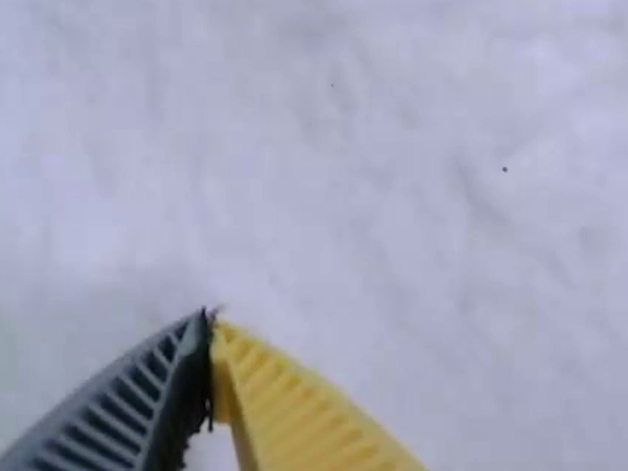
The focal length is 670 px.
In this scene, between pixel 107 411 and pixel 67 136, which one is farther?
pixel 67 136

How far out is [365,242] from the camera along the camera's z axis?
0.146m

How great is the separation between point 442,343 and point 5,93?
4.42 inches

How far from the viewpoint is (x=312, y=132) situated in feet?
0.487

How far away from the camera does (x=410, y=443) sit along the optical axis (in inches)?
5.54

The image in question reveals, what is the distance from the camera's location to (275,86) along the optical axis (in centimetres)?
15.0

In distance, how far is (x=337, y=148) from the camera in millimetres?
148

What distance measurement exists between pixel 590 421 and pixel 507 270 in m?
0.034

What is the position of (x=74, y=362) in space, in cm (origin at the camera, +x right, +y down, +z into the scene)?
(-5.2, 2.7, 14.1)

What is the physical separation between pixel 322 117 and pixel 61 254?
0.215ft

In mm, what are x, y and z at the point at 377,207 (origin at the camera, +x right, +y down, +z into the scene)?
(14, -6, 147)

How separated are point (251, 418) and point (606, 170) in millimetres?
96

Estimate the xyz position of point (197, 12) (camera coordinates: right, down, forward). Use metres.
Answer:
(-0.027, -0.051, 0.151)

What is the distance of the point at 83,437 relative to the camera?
92 mm

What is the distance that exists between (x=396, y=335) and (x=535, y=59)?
68 mm

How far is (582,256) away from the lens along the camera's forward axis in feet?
0.481

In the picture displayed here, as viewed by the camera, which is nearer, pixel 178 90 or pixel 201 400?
pixel 201 400

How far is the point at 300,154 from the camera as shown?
0.485ft

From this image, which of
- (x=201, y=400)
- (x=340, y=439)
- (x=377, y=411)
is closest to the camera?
(x=340, y=439)

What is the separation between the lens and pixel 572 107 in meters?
0.150

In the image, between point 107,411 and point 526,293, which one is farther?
point 526,293

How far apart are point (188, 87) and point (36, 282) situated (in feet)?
0.181

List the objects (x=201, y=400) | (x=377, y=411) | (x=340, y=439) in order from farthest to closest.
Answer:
(x=377, y=411) → (x=201, y=400) → (x=340, y=439)
